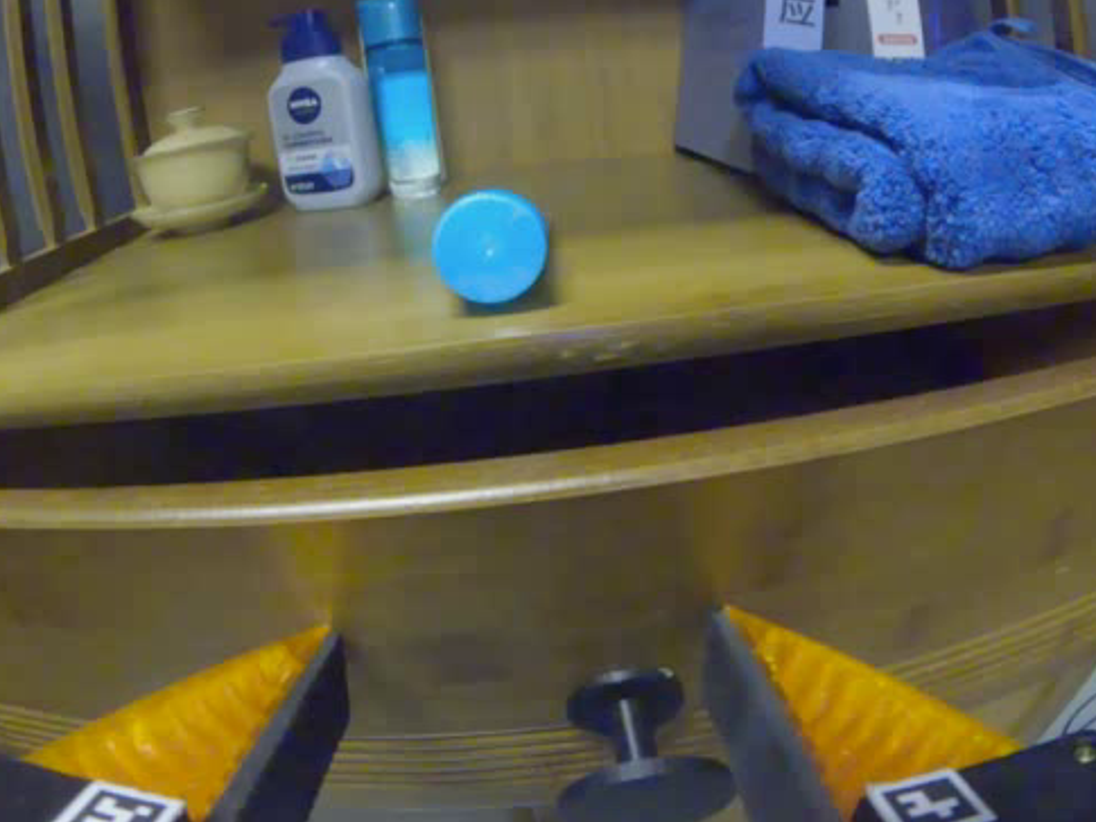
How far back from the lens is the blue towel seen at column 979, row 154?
18.4 cm.
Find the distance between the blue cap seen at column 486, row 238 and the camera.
19.9 cm.
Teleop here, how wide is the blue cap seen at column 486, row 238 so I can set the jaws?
3.1 cm.
